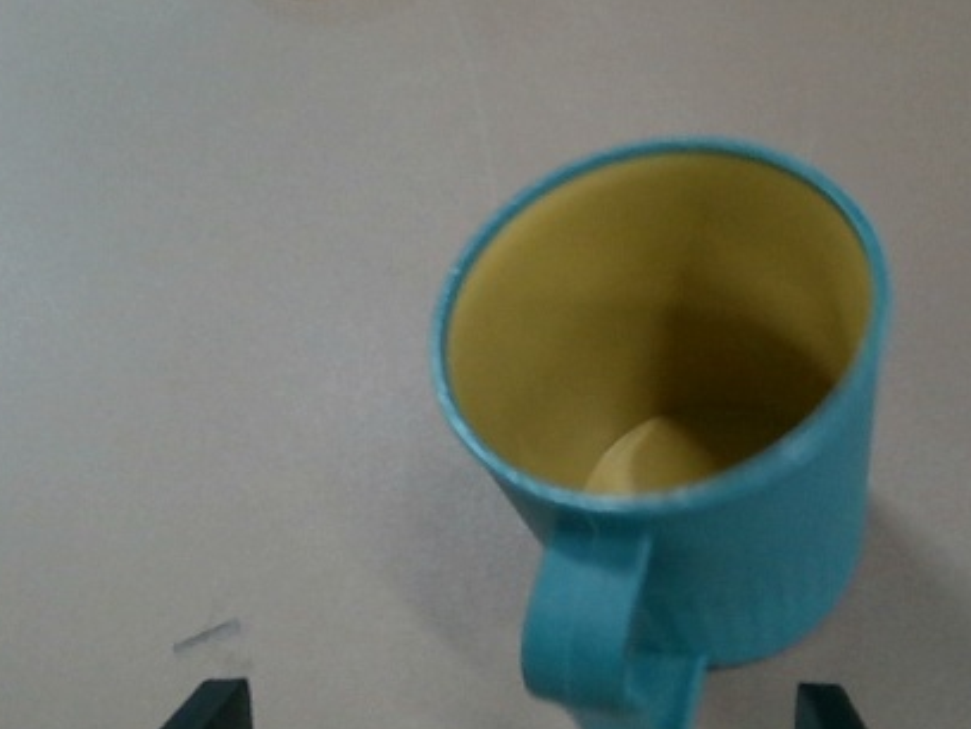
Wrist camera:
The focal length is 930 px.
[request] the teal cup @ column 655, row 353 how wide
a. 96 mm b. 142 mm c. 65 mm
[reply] c. 65 mm
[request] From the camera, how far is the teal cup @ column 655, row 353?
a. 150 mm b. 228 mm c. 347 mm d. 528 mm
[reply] b. 228 mm
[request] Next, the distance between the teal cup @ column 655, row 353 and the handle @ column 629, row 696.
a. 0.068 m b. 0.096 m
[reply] b. 0.096 m
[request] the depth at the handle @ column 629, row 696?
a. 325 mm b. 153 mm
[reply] b. 153 mm
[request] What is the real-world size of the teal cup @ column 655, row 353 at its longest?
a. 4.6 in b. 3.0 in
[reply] a. 4.6 in
